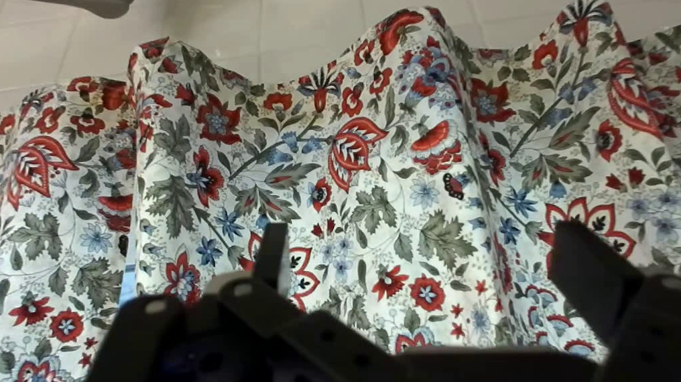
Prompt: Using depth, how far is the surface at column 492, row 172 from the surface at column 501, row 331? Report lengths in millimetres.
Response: About 127 mm.

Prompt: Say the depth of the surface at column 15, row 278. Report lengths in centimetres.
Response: Depth: 31.4 cm.

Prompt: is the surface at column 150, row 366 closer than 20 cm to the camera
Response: yes

